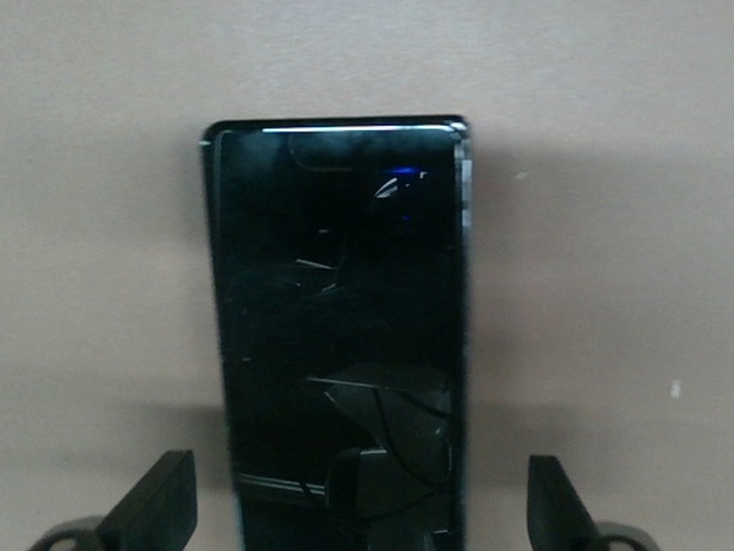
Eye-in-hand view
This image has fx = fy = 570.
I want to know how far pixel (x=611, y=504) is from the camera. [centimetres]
18.0 centimetres
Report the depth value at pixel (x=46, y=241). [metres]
0.173 metres
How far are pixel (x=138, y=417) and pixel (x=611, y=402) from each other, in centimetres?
14.9 centimetres
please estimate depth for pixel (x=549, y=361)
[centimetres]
17.0 centimetres
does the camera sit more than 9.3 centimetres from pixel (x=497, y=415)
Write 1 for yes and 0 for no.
1
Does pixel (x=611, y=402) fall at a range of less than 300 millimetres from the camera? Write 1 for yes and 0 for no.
1
